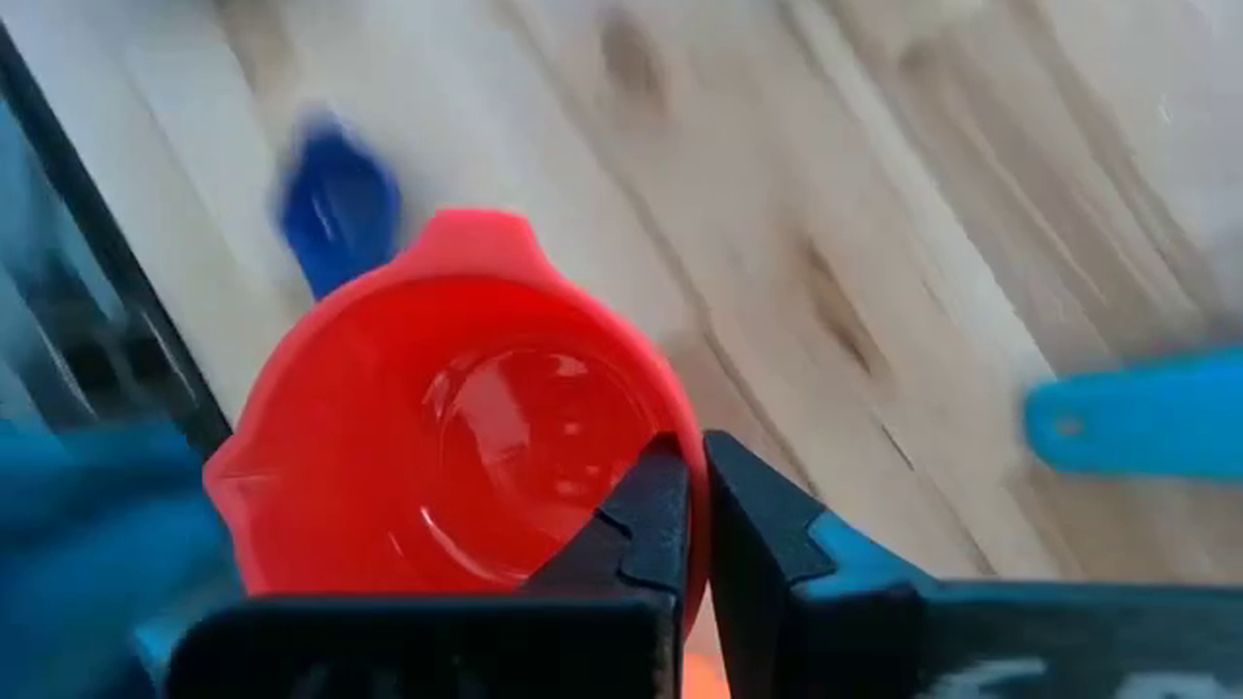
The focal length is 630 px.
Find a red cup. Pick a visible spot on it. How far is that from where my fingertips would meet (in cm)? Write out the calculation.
Where the fingertips would meet: at (695, 459), depth ≈ 10.9 cm
Red cup: at (463, 399), depth ≈ 13.8 cm
Ahead = object depth − fingertip depth = 13.8 − 10.9 = 2.9 cm
Right of the fingertips ≈ -4.8 cm
Down from the fingertips ≈ -0.8 cm
Total distance = √(ahead² + right² + down²) = √(2.9² + (-4.8)² + (-0.8)²) = 5.7 cm
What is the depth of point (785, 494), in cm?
8.0
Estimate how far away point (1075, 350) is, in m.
0.211
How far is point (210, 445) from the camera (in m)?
0.304
